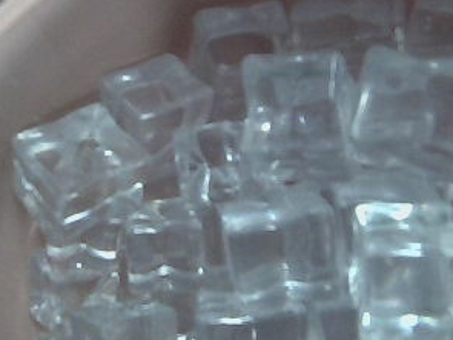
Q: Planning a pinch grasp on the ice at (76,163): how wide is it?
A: 0.029 meters
